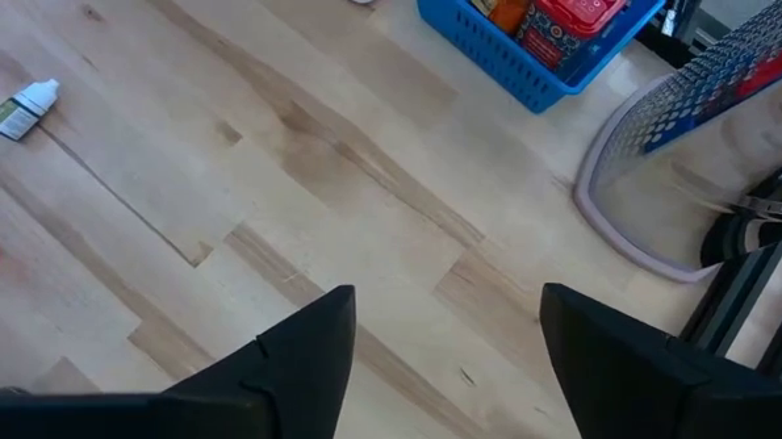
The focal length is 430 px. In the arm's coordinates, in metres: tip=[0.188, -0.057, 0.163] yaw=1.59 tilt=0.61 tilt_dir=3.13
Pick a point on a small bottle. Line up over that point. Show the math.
Small bottle: pixel (28, 105)
Where the gripper would land: (427, 329)
Gap right in the image: about -0.266 m
Gap up in the image: about 0.141 m
Image right, in the arm's axes = (cos(yaw), sin(yaw)) = (cos(1.59), sin(1.59)) = (-0.019, 1.000)
Image up, in the arm's axes = (-sin(yaw), cos(yaw)) = (-1.000, -0.019)
Move = gap right * image right + gap up * image up = -0.266 * (-0.019, 1.000) + 0.141 * (-1.000, -0.019) = (-0.136, -0.269) m
Goal = tip + move = (0.188, -0.057) + (-0.136, -0.269) = (0.052, -0.326) m
Length of the move = sqrt((-0.136)^2 + (-0.269)^2) = 0.301 m
Lined up before moving (within 0.02 m)? 0.301 >= 0.02, so no
